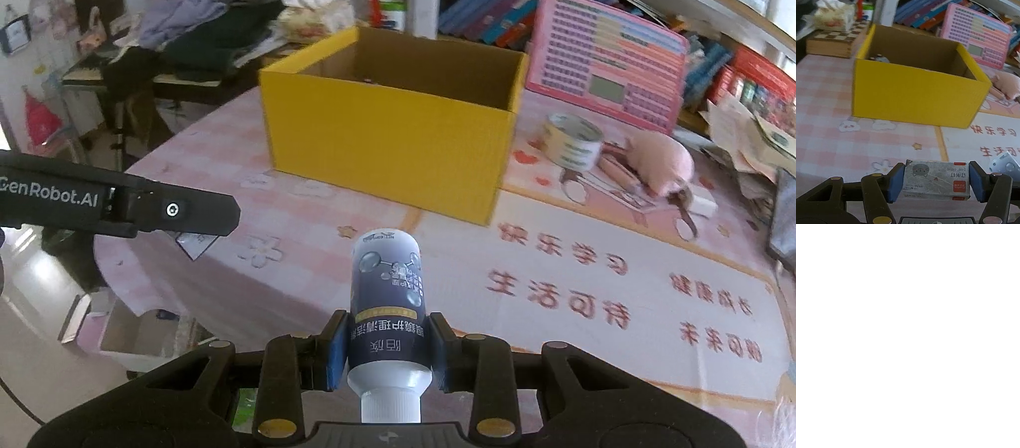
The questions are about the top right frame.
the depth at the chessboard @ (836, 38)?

0.483 metres

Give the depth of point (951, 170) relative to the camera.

0.137 metres

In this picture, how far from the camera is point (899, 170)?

0.122 metres

